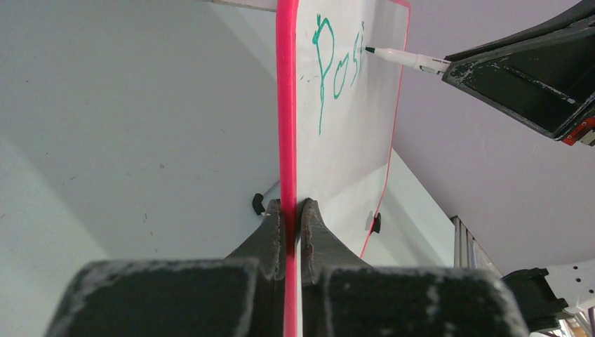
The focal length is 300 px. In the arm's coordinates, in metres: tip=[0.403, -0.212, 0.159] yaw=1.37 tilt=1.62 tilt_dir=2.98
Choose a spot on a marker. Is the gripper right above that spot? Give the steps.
Marker: at (426, 63)
Where the gripper would land: (174, 299)
Offset right in the picture ≈ 0.059 m
Offset up in the picture ≈ 0.110 m
Picture right, in the arm's axes = (cos(yaw), sin(yaw)) = (cos(1.37), sin(1.37)) = (0.199, 0.980)
Picture up, in the arm's axes = (-sin(yaw), cos(yaw)) = (-0.980, 0.199)
Move = offset right * picture right + offset up * picture up = 0.059 * (0.199, 0.980) + 0.110 * (-0.980, 0.199) = (-0.096, 0.080) m
New position = tip + move = (0.403, -0.212) + (-0.096, 0.080) = (0.307, -0.132) m
Length of the move = sqrt((-0.096)^2 + 0.080^2) = 0.125 m
Lined up (within 0.02 m)? 0.125 >= 0.02, so no
